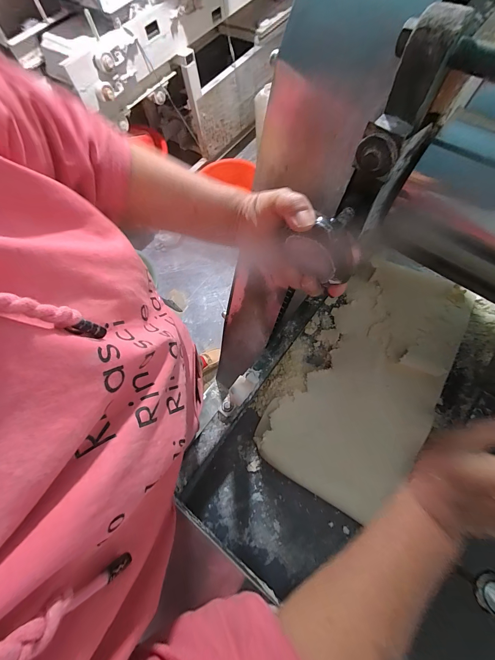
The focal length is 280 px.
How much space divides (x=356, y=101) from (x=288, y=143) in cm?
7.7

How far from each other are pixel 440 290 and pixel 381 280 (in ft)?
0.41

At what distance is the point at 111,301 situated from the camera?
0.646ft

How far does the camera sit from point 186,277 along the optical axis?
5.392ft

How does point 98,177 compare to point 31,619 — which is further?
point 98,177

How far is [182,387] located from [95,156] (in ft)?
0.74

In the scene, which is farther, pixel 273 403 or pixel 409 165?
pixel 273 403

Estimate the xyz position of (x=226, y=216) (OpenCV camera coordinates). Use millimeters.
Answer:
(-23, -124, 307)

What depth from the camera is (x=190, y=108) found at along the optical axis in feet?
5.09

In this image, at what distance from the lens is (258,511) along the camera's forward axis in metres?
0.49

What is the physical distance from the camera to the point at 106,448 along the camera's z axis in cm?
16.0

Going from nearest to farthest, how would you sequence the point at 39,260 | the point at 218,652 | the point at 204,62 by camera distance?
the point at 39,260, the point at 218,652, the point at 204,62

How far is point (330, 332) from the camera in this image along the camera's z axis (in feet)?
1.95

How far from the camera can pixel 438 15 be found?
183 mm

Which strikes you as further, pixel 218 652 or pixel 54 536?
pixel 218 652

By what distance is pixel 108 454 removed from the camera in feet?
0.52

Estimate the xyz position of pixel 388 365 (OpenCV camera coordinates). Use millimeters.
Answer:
(273, 70, 543)

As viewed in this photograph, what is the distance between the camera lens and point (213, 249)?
1681 millimetres

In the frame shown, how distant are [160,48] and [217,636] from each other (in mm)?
1833

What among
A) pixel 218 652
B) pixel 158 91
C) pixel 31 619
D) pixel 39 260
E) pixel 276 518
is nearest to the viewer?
pixel 31 619

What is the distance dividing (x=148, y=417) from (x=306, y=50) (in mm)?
403

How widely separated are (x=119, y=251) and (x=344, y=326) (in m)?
0.49

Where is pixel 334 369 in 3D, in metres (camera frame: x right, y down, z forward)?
(0.173, 0.078, 0.555)
